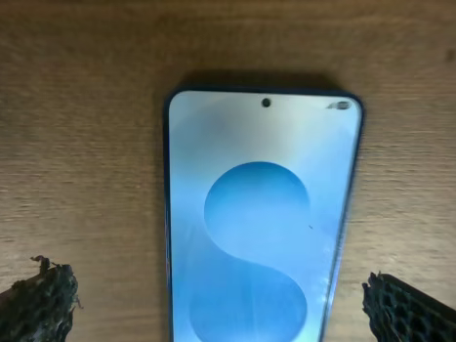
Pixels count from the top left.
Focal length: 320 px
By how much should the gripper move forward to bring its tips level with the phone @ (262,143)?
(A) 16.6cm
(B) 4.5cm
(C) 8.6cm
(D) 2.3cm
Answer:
(B) 4.5cm
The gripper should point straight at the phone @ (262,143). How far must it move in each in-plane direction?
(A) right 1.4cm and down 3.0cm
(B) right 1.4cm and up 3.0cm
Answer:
(B) right 1.4cm and up 3.0cm
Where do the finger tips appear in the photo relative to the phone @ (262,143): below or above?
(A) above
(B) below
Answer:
(B) below
